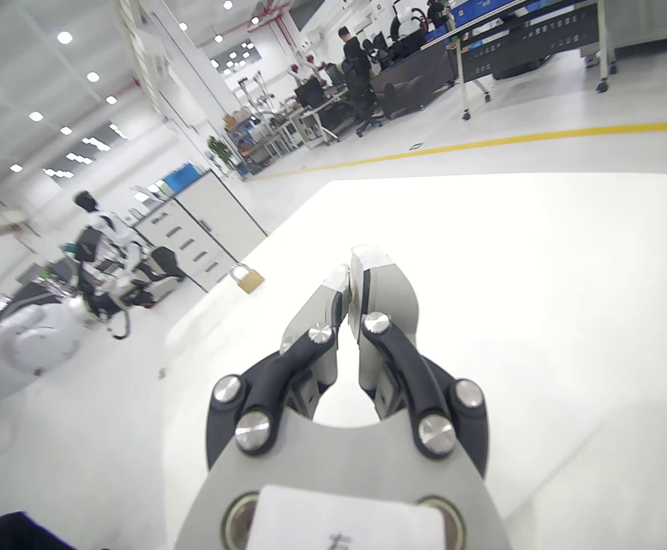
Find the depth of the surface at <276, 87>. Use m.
Maybe 6.052 m.
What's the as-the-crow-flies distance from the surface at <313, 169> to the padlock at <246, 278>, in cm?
392.3 cm
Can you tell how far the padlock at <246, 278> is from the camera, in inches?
About 20.2 in from the camera.
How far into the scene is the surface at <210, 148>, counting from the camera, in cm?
Depth: 573.8 cm.
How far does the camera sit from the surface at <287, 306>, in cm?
Maybe 41.0 cm.
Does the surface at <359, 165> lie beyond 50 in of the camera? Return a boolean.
True
